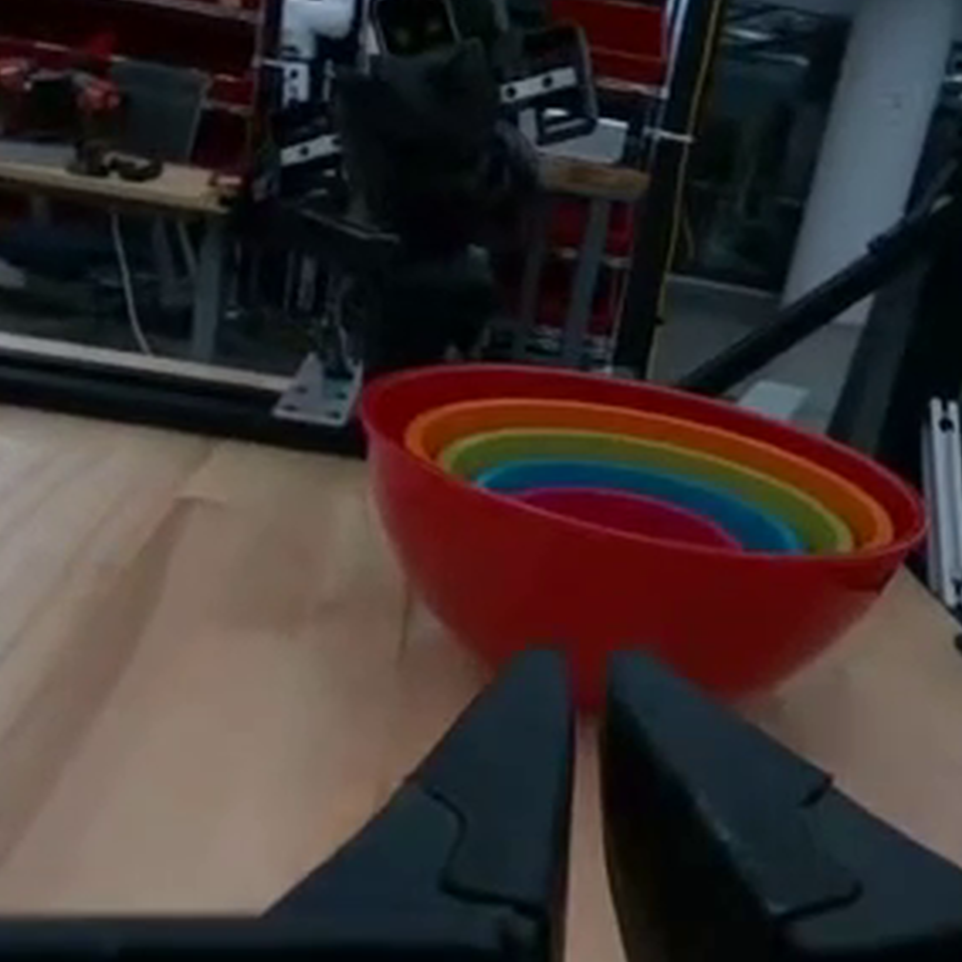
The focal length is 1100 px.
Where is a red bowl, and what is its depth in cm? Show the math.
Pixel: (533, 580)
Edge pixels: (376, 507), (877, 590)
Span in the image = √((877 - 376)² + (590 - 507)²) = 508 px
Physical span ≈ 20.6 cm
Depth = focal length × physical span / span in the image = 1100 × 20.6 / 508 = 44.6 cm
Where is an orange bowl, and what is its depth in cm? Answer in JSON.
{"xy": [472, 418], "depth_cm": 56.4}
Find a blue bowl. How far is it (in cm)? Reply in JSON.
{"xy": [743, 519], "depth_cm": 55.4}
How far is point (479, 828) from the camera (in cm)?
6.8
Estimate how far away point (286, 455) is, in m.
0.753
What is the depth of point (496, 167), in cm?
59.5
